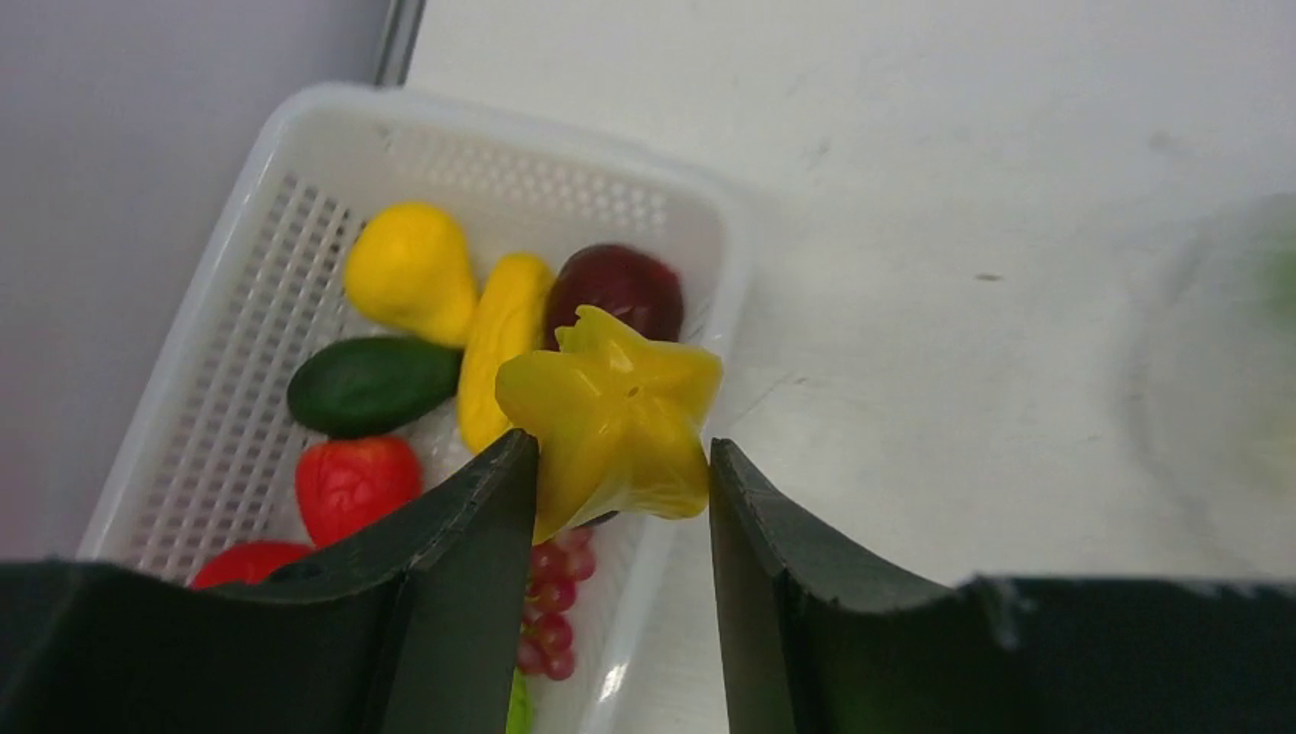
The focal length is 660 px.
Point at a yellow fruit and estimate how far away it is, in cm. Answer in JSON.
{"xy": [411, 286], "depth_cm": 36.4}
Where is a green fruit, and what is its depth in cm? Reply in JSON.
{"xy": [370, 381], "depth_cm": 35.9}
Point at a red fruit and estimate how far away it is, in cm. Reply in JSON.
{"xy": [358, 474], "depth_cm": 34.4}
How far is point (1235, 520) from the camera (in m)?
0.342
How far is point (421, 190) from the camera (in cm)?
38.2
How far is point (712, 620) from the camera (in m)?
0.370
